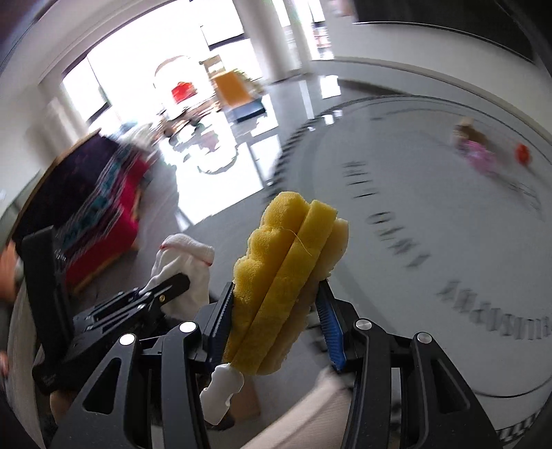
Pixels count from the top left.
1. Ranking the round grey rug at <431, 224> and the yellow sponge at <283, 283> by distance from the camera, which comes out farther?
the round grey rug
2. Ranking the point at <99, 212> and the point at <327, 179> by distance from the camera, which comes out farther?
the point at <99, 212>
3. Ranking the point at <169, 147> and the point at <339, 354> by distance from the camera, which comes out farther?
the point at <169, 147>
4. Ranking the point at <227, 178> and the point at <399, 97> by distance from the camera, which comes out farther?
the point at <227, 178>
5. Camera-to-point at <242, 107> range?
197.7 centimeters
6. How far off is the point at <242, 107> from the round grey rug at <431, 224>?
230.0 centimeters
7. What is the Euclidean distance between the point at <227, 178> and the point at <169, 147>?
143.1 centimeters
